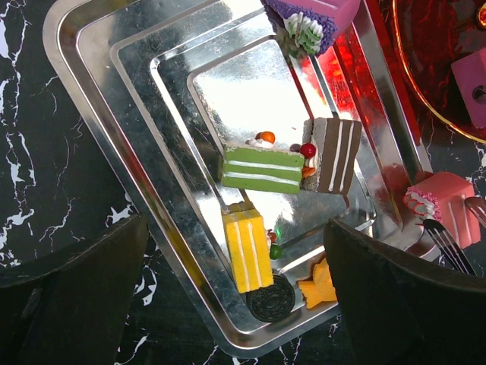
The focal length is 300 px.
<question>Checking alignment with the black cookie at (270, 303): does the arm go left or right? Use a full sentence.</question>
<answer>Compared with the jaws, the black cookie at (270, 303) is off to the right.</answer>
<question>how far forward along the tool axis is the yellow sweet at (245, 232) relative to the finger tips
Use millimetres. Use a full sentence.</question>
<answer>The yellow sweet at (245, 232) lies ahead of the gripper tips, along the gripper axis, by 47 mm.</answer>
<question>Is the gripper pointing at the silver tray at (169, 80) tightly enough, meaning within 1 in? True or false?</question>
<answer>false</answer>
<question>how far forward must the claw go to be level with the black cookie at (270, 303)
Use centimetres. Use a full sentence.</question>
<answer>Moving straight along its axis, the tool tip reaches the level of the black cookie at (270, 303) after 1.1 cm.</answer>
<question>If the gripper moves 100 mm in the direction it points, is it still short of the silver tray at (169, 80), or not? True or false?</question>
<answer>true</answer>
